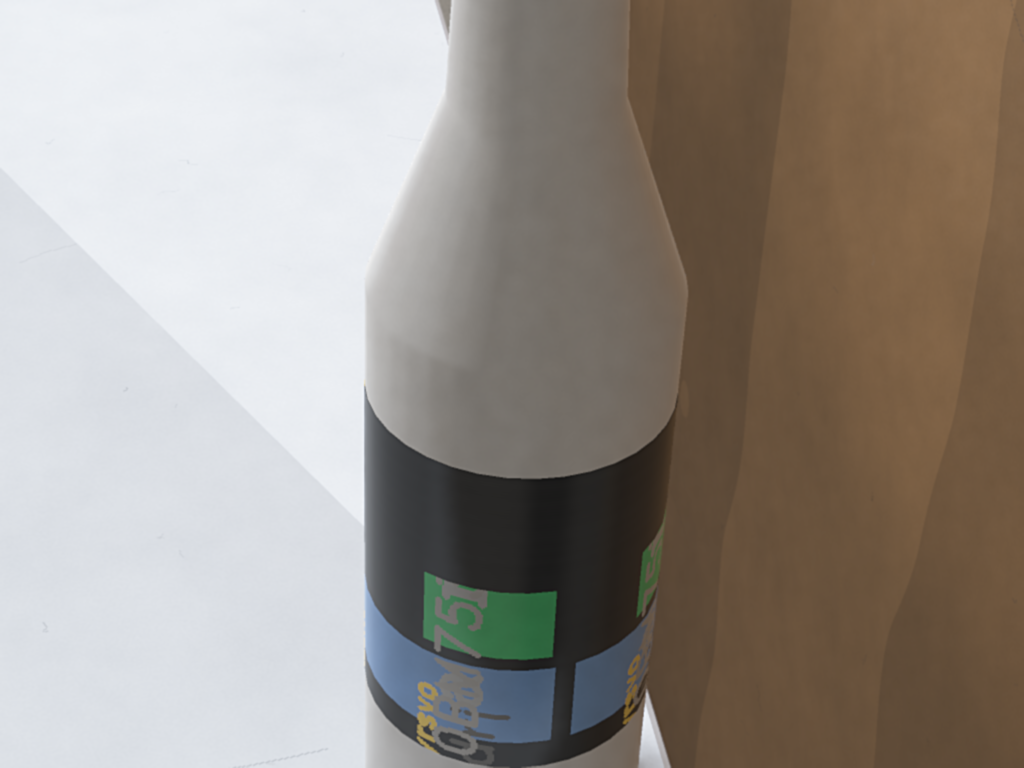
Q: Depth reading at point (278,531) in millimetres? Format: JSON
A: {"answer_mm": 559}
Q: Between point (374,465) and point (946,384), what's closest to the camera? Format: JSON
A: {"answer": "point (374,465)"}
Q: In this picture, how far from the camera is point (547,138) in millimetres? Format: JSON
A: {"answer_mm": 372}
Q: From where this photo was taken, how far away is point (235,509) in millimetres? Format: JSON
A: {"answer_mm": 565}
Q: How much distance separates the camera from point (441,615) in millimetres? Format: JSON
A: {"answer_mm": 422}
